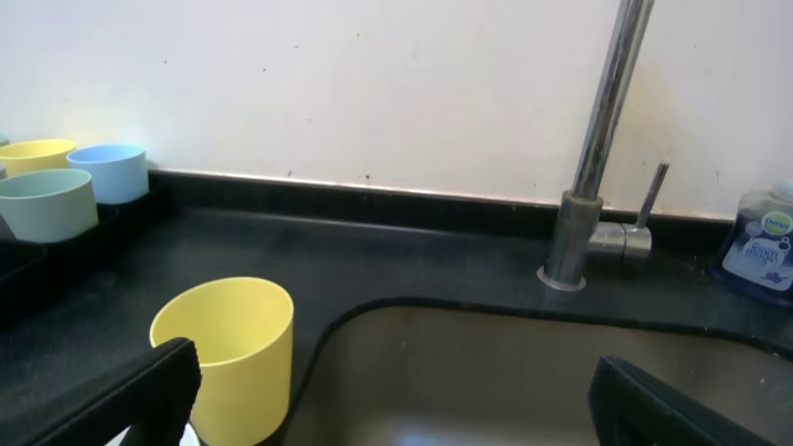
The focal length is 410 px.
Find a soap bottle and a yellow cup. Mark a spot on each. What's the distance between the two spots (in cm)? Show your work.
Soap bottle: at (752, 266), depth ≈ 40.7 cm
Yellow cup: at (232, 314), depth ≈ 26.1 cm
Offset in the image plane ≈ 46.7 cm
Depth offset = 40.7 - 26.1 = 14.6 cm
Total distance = √(offset in the image plane² + depth offset²) = √(46.7² + 14.6²) = 48.9 cm
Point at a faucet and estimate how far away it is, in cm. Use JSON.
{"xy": [585, 236], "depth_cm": 37.9}
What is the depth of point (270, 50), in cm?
44.4
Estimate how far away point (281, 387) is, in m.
0.235
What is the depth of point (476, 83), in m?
0.436
